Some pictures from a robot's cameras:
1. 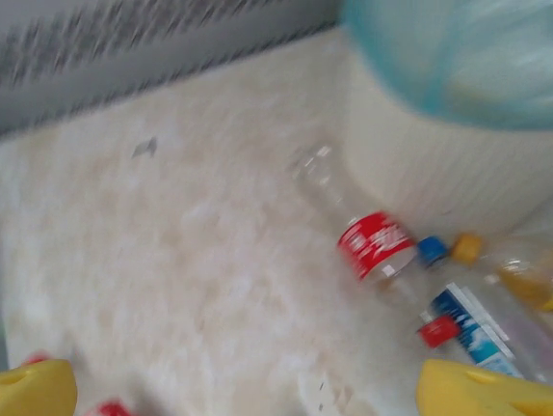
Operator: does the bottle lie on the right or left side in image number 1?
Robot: Right.
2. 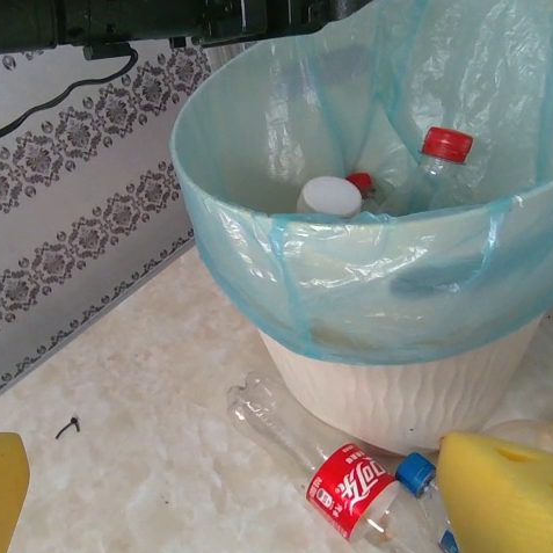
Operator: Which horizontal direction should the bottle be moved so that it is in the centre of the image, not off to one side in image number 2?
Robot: Left.
